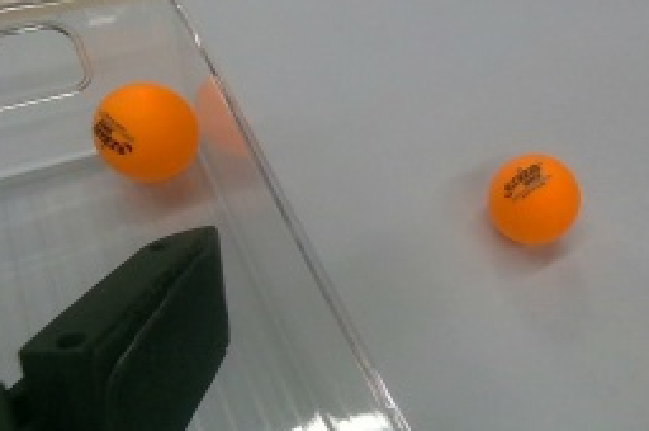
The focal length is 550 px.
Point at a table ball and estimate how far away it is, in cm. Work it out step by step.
Position in the image: (536, 201)
Edge pixels: (533, 153), (533, 247)
Span in the image = 247 - 153 = 94 px
Actual span ≈ 4.0 cm
Distance = focal length × actual span / span in the image = 550 × 4.0 / 94 = 23.4 cm
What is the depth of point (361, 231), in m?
0.247
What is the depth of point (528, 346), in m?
0.227
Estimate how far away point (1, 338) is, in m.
0.197
